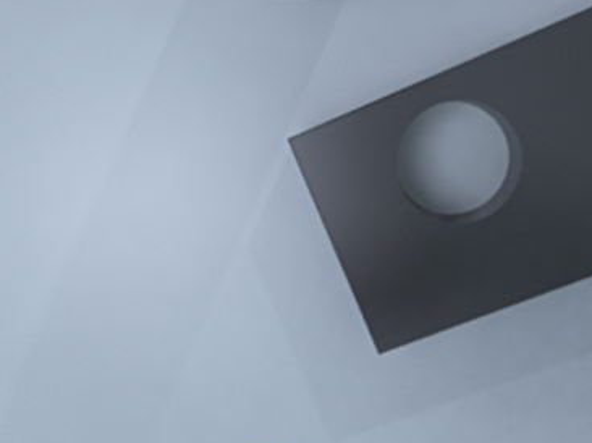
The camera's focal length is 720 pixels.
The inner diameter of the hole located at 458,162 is 33 millimeters.
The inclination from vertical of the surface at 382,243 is 90°.
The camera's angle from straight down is 10°.
